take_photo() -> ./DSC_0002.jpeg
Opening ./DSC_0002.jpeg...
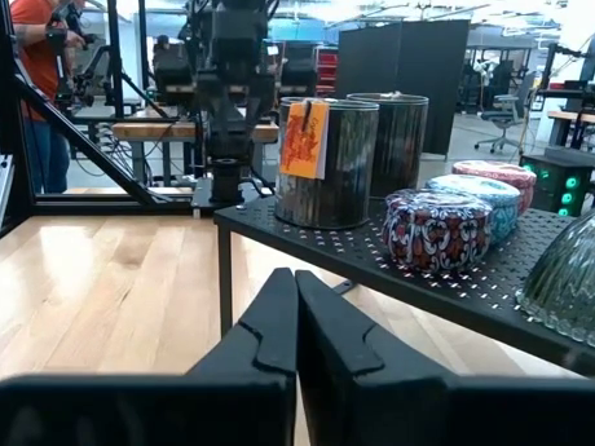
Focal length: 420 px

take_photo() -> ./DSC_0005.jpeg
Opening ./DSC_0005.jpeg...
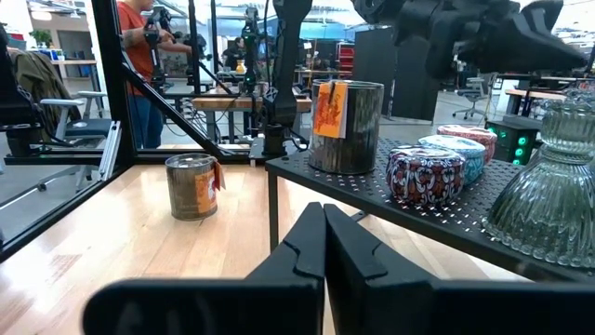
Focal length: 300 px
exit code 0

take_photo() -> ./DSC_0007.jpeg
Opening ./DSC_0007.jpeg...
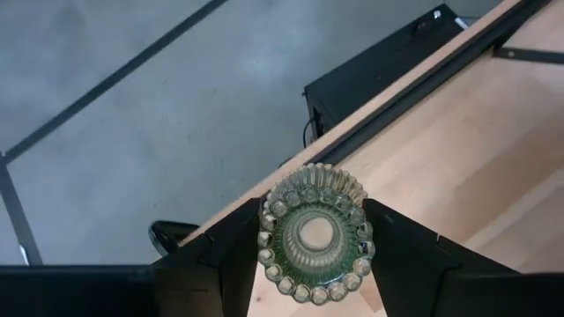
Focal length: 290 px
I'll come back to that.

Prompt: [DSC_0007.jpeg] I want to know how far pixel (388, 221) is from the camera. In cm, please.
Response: 8.4 centimetres

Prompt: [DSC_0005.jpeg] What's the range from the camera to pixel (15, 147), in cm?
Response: 63.7 centimetres

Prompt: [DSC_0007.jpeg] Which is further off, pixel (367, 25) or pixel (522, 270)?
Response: pixel (367, 25)

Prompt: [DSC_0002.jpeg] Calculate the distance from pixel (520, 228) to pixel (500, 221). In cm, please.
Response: 5.3 centimetres

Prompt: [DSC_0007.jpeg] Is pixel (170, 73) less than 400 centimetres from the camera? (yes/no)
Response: yes

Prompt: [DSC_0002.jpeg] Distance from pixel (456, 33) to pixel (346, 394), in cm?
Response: 359.3 centimetres

